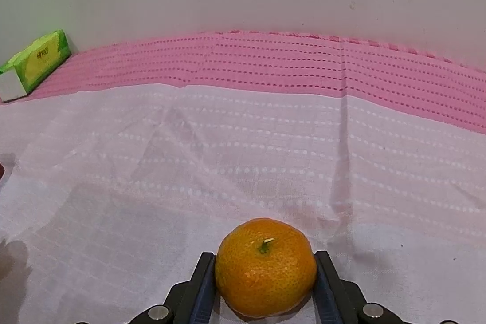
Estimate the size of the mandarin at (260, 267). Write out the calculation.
Physical span ≈ 3.9 cm
Opposite edges: (215, 279), (313, 254)
Apparent span = √((313 - 215)² + (279 - 254)²) = 101 px
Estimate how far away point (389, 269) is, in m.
0.111
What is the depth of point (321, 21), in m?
0.285
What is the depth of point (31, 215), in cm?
14.5
